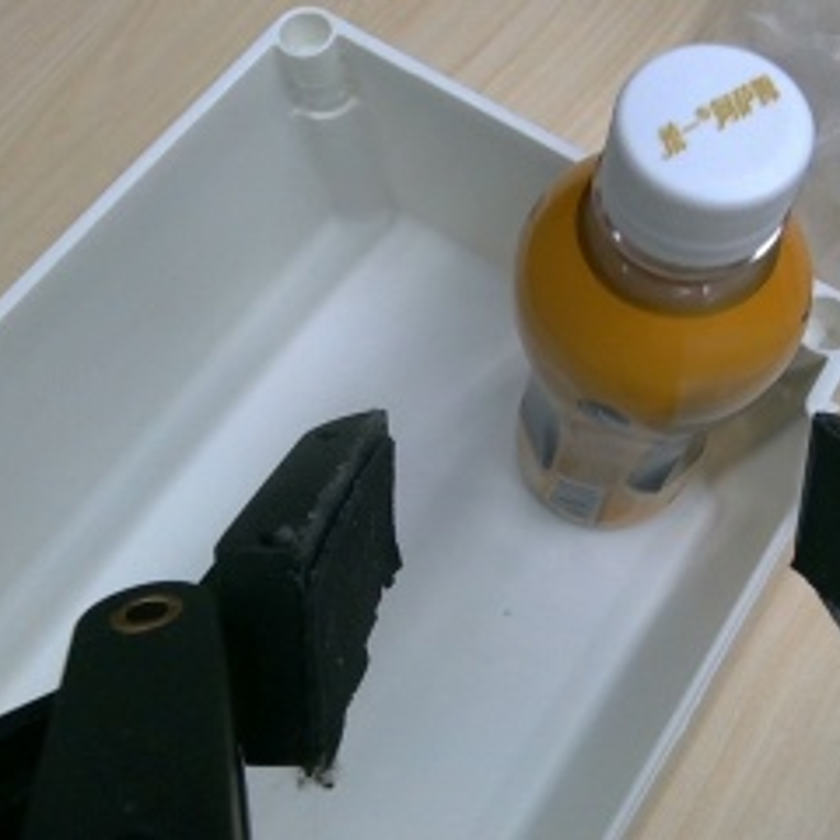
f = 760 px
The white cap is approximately 27 millimetres in width.
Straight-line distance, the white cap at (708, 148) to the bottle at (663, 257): 17 millimetres.
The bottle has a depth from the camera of 117 millimetres.
